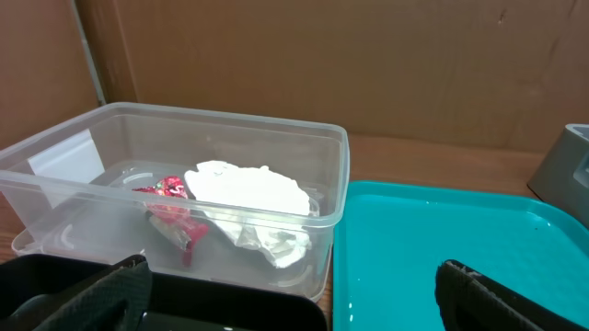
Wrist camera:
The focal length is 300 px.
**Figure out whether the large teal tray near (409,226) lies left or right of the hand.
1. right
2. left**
1.

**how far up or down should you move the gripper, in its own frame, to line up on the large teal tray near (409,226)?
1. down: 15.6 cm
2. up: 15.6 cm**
1.

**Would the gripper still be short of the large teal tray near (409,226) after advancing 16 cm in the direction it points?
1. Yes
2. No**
1.

